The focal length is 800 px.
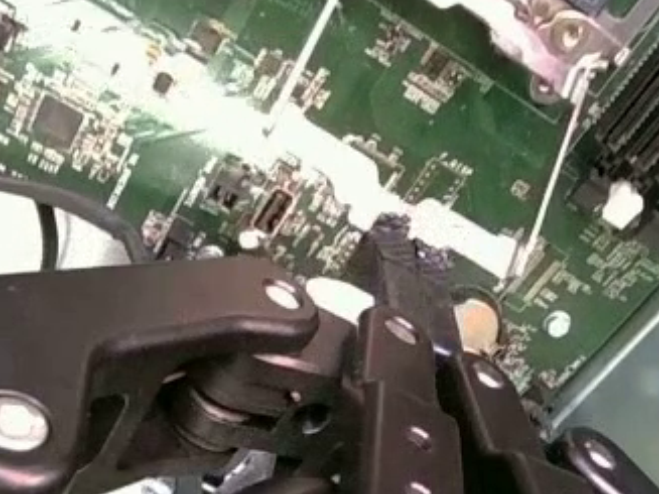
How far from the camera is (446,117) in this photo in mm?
207

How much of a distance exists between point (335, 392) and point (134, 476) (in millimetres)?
31

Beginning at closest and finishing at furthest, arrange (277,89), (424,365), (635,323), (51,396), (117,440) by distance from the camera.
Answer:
(51,396) < (117,440) < (424,365) < (277,89) < (635,323)

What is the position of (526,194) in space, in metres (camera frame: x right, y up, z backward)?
(0.052, 0.014, -0.215)

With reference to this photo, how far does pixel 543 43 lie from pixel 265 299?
0.111m

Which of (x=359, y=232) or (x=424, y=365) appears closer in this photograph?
(x=424, y=365)

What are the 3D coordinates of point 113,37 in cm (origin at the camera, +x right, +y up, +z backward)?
(-5.2, 5.0, -20.0)

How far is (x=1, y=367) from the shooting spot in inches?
2.93

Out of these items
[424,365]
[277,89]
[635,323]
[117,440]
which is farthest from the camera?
[635,323]

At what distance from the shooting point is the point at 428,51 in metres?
0.200

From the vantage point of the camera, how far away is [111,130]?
0.690 ft

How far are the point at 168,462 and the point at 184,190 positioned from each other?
0.123 m

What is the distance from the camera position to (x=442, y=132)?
208 millimetres

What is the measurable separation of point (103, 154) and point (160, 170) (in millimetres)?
15

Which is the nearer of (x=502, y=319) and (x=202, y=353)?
(x=202, y=353)

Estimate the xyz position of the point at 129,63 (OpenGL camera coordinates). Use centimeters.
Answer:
(-4.9, 4.5, -20.3)

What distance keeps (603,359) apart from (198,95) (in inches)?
5.35

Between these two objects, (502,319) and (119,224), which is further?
(502,319)

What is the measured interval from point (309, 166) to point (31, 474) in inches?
6.08

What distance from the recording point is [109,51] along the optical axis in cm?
20.2

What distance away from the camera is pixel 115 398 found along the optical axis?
3.73 inches

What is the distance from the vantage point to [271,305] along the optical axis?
0.112 m

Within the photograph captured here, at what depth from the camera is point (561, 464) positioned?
11.6 centimetres
